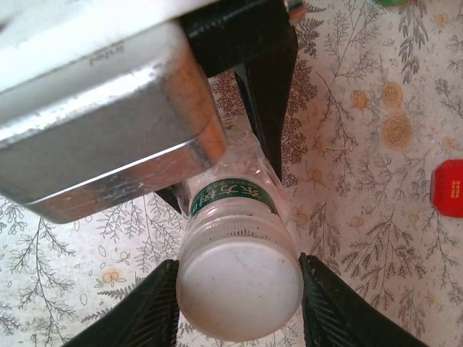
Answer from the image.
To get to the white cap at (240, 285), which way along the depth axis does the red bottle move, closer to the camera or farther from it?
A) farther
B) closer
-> B
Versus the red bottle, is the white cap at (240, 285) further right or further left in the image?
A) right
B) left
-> B
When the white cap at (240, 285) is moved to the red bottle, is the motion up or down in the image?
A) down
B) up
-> B
